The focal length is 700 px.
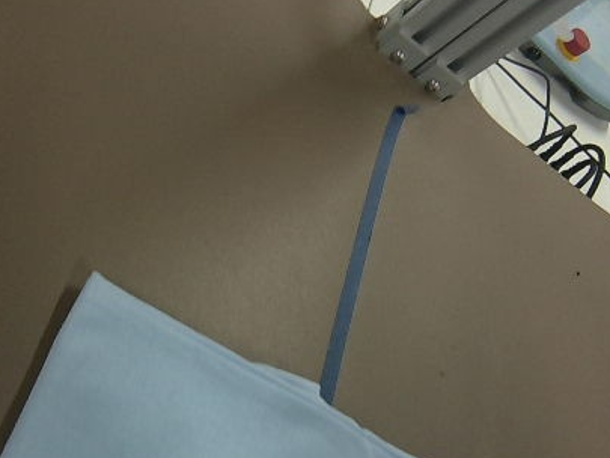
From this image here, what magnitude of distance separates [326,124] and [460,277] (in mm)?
128

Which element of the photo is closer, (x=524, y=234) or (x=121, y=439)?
(x=121, y=439)

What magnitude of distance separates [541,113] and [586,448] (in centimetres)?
41.0

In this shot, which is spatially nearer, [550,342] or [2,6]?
[2,6]

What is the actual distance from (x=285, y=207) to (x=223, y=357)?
96mm

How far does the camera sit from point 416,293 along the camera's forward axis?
41.8cm

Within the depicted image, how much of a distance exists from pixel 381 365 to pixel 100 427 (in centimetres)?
16.2

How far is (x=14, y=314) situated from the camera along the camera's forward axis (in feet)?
0.904

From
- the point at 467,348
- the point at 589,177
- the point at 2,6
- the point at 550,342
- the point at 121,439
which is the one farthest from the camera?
the point at 589,177

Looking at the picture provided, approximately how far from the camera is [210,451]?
0.303 metres

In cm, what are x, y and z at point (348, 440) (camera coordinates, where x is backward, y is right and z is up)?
(-35.0, 2.2, -10.6)

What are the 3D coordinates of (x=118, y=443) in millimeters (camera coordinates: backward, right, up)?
(-280, -77, -88)

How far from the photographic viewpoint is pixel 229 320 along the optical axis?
334 millimetres

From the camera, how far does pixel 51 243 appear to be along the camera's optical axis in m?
0.296

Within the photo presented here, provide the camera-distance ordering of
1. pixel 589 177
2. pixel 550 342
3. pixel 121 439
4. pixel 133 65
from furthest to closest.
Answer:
1. pixel 589 177
2. pixel 550 342
3. pixel 133 65
4. pixel 121 439

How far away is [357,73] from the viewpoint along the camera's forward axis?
18.04 inches

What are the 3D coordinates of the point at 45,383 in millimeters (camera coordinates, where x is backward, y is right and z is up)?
(-272, -103, -62)

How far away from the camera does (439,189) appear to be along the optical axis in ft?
1.527

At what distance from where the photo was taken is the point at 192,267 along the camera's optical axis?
1.092ft

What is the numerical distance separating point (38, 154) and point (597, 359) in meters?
0.397

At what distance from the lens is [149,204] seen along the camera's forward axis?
0.332 metres

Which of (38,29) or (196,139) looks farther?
(196,139)

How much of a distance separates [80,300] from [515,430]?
0.274 m
